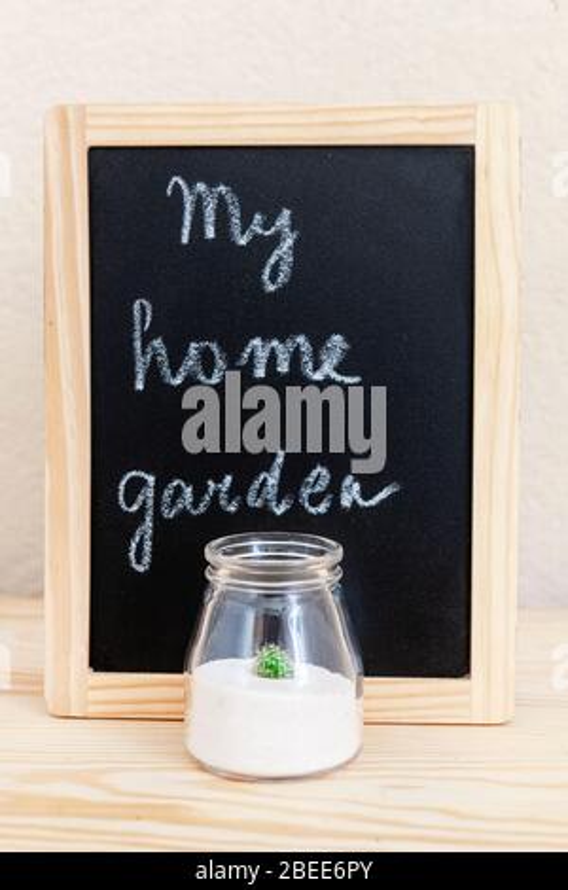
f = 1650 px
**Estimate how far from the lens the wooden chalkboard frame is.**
67 cm

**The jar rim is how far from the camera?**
67 cm

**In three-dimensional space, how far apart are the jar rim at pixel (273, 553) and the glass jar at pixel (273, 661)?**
6 cm

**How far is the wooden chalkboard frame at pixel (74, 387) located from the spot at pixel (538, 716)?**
23 cm

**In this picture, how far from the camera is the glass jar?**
62 cm

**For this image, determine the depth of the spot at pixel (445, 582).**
67 cm

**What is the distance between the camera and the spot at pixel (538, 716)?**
67 cm

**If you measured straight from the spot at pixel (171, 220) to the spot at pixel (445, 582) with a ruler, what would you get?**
18 cm

